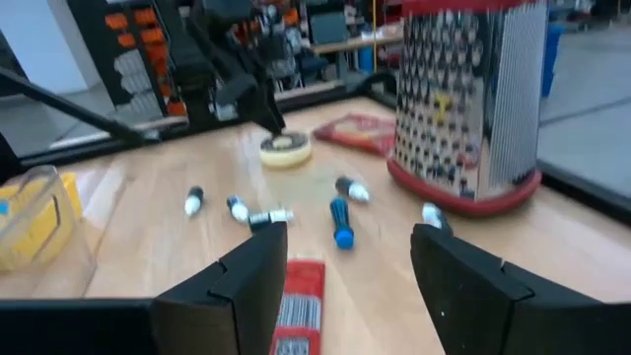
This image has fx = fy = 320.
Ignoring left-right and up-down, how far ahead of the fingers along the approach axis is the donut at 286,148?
Roughly 14.3 in.
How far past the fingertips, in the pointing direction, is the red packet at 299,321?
Roughly 3.2 in.
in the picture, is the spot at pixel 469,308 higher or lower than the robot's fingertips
Lower.
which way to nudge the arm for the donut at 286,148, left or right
Left.
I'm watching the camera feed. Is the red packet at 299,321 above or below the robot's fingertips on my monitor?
Below.
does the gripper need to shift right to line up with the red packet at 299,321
No.
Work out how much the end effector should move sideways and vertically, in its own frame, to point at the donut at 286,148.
Left: 2.2 in, down: 2.7 in.
